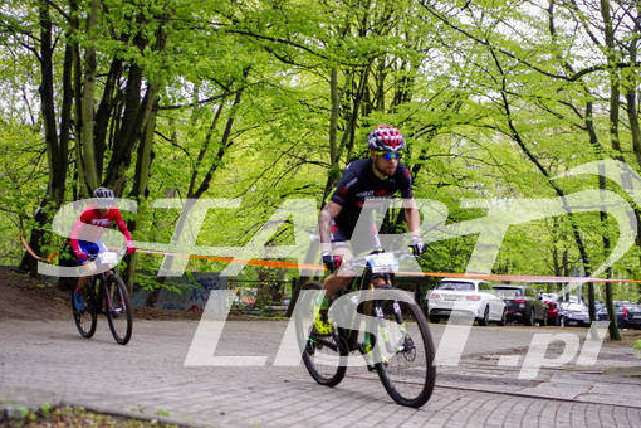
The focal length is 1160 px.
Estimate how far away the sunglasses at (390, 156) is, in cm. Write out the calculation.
Endpoints: (376, 155), (401, 153)
True size ~ 16.5 cm
Apparent size = sqrt((401 - 376)**2 + (155 - 153)**2) = 25 px
Distance = focal length * true size / apparent size = 1160 * 16.5 / 25 = 765.6 cm
